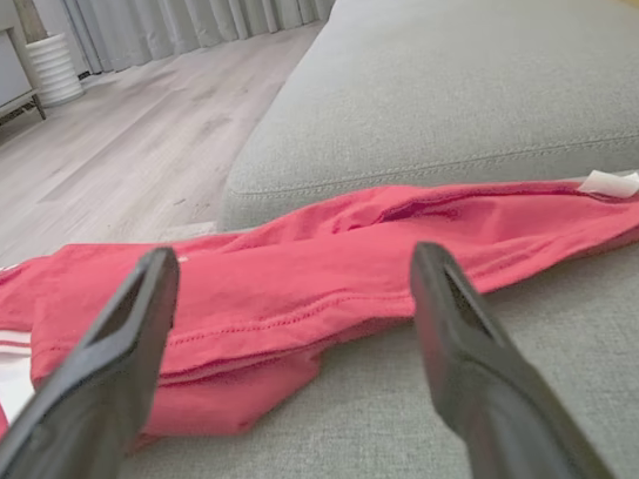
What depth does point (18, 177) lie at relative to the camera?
2.071 m

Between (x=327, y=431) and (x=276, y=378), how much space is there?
0.101ft

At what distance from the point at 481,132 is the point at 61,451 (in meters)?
0.534

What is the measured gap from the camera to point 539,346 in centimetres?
24.3

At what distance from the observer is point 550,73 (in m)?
0.599

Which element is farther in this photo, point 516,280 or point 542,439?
point 516,280

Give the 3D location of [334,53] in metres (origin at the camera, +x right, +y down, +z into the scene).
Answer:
(0.023, -0.299, 0.919)

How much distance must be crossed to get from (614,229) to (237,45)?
341.2 cm

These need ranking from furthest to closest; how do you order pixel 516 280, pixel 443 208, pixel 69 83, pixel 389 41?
pixel 69 83, pixel 389 41, pixel 443 208, pixel 516 280

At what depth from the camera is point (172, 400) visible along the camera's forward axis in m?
0.228

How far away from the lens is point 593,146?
1.690 feet

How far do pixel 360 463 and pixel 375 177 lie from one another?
37.7cm

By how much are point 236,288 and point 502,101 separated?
419 mm

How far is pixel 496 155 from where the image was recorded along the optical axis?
535mm

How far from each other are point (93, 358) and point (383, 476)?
0.495ft

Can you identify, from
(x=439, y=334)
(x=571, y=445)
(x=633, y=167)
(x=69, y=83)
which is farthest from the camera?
(x=69, y=83)

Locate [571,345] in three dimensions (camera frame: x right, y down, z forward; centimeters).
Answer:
(10.2, 4.3, 24.1)

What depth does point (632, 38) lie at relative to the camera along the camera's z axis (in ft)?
2.169

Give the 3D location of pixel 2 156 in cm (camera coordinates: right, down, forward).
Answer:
(-137.8, -36.0, 242.6)

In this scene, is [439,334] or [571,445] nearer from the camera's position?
[571,445]

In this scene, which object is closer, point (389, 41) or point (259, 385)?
point (259, 385)

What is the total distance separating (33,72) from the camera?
9.504 feet

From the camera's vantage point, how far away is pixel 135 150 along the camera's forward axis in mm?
2007
